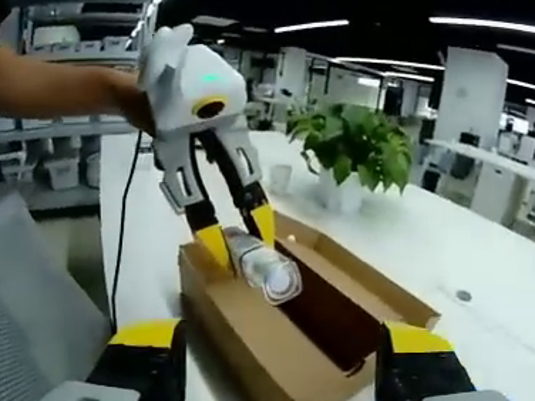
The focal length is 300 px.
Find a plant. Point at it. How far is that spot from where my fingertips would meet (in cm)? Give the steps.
Where the fingertips would meet: at (304, 306), depth ≈ 12.8 cm
Plant: at (353, 138), depth ≈ 75.0 cm
Ahead = object depth - fingertip depth = 75.0 - 12.8 = 62.2 cm
Right of the fingertips ≈ 17.8 cm
Down from the fingertips ≈ -17.0 cm
Distance = √(ahead² + right² + down²) = √(62.2² + 17.8² + (-17.0)²) = 66.9 cm
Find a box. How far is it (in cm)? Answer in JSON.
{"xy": [299, 357], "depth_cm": 35.2}
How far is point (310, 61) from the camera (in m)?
6.086
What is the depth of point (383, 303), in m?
0.463
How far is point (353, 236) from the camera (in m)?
0.720
